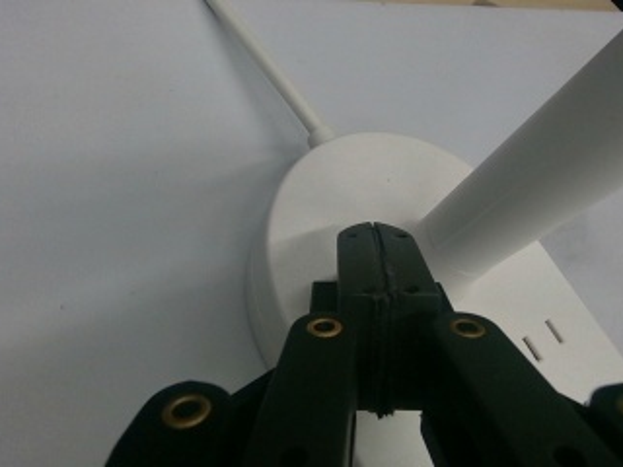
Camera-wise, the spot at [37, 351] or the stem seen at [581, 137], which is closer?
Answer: the stem seen at [581, 137]
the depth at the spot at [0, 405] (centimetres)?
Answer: 10.4 centimetres
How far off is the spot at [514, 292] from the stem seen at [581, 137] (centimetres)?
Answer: 7.0 centimetres
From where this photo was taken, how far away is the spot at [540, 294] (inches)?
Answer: 5.2 inches
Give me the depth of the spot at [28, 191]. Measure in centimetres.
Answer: 12.9 centimetres
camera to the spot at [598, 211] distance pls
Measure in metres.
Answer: 0.221 metres
